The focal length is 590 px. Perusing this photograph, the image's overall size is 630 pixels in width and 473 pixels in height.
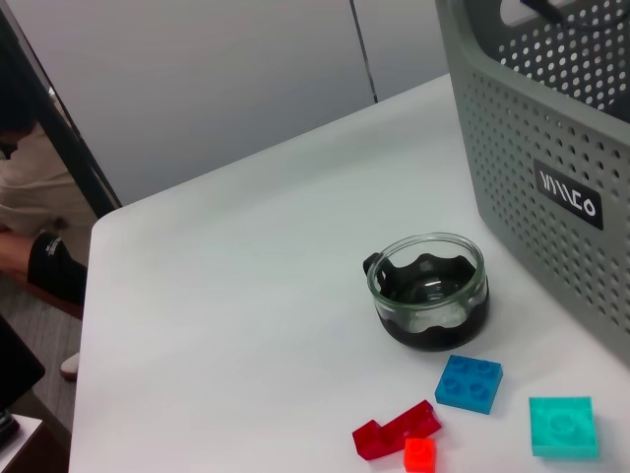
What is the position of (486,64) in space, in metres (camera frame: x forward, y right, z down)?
(0.338, 0.093, -0.098)

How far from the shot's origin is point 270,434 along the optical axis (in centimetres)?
37.9

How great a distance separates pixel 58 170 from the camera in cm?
129.5

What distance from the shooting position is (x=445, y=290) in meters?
0.417

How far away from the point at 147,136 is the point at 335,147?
0.295m

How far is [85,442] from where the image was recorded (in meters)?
0.423

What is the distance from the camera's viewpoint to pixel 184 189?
0.699 m

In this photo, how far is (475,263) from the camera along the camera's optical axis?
38.7 cm

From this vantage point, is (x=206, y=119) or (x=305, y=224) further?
(x=206, y=119)

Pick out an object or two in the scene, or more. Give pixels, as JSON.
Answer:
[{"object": "glass teacup", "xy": [430, 290]}]

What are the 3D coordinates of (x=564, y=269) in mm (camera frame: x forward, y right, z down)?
(353, 143, 18)

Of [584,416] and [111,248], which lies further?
[111,248]

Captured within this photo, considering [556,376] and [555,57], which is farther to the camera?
[555,57]

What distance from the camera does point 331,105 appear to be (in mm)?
829

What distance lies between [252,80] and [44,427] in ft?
1.698

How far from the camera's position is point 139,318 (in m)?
0.522

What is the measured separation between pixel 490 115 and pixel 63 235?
123.5 centimetres
